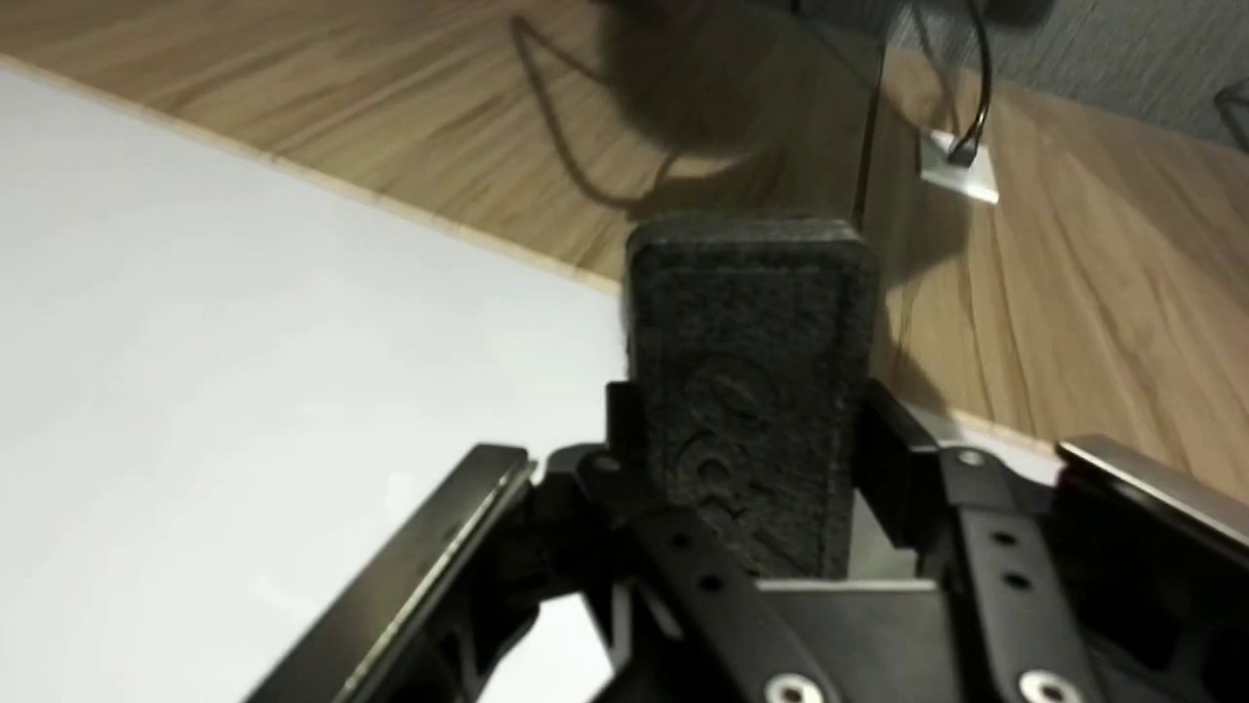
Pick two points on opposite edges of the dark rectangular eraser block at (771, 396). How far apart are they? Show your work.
Actual span: about 4.8 cm
Opposite edges: (642, 396), (860, 396)
Span in the image = 860 - 642 = 218 px
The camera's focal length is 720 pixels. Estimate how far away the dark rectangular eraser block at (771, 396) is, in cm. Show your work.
Distance from the camera = focal length * actual span / span in the image = 720 * 4.8 / 218 = 15.9 cm
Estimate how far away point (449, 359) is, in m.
0.41
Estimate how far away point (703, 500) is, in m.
0.16
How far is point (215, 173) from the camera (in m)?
0.51
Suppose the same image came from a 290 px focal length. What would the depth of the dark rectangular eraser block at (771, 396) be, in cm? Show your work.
Distance from the camera = focal length * actual span / span in the image = 290 * 4.8 / 218 = 6.4 cm
